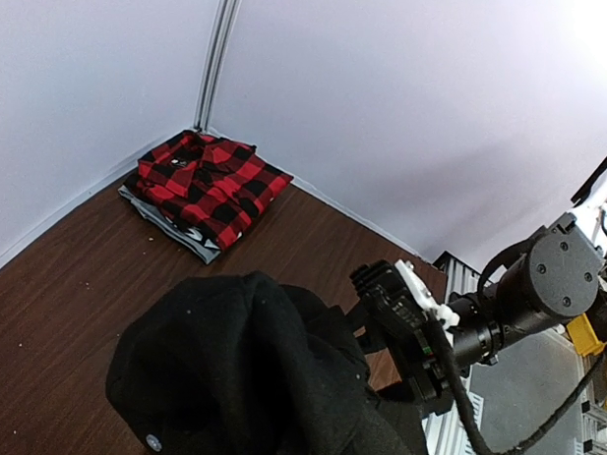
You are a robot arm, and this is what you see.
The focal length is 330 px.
Operator: Compute the depth of the folded grey cloth @ (185, 239) in camera coordinates. Answer in a sentence.
Robot: It's about 0.528 meters away.
Operator: Compute the depth of the folded red-and-black plaid shirt @ (211, 182) in camera coordinates. Answer in a sentence.
Robot: It's about 0.584 meters away.
Operator: Compute the depth of the spot at pixel (539, 35) in camera coordinates. Answer in a sentence.
Robot: It's about 0.416 meters away.
Operator: Compute the depth of the spot at pixel (219, 86) in camera coordinates. Answer in a sentence.
Robot: It's about 0.752 meters away.
Operator: Compute the depth of the spot at pixel (76, 236) in camera coordinates. Answer in a sentence.
Robot: It's about 0.475 meters away.
Operator: Compute the depth of the spot at pixel (527, 297) in camera coordinates. Answer in a sentence.
Robot: It's about 0.171 meters away.
